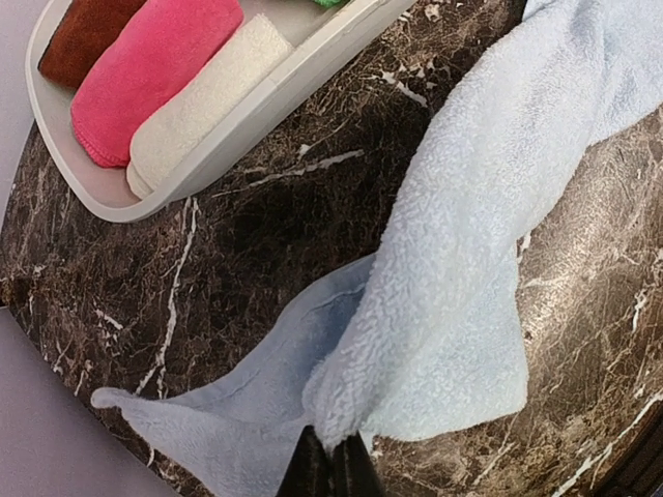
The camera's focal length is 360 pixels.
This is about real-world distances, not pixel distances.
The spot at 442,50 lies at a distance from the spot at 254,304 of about 22.9 cm.
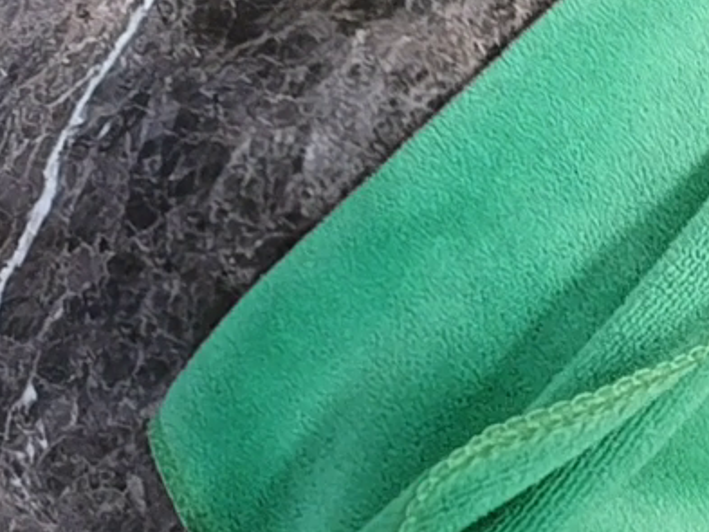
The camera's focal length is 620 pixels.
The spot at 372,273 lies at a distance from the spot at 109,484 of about 10.6 cm.
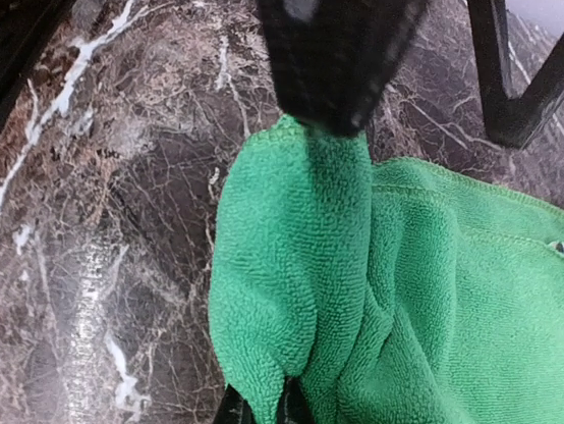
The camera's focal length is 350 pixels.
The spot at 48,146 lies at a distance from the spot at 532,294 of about 23.7 cm.
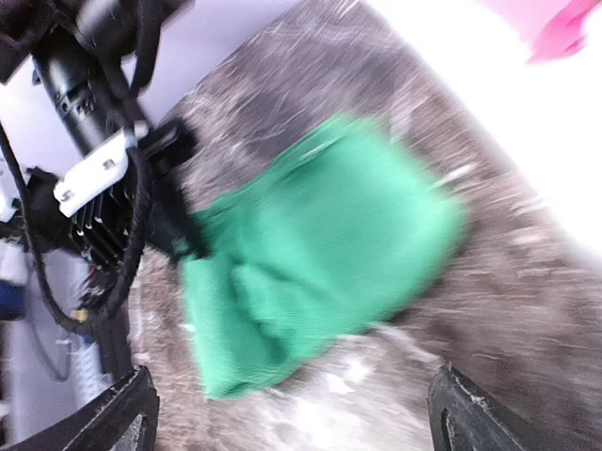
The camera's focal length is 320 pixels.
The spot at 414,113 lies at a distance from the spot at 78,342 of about 45.9 cm.
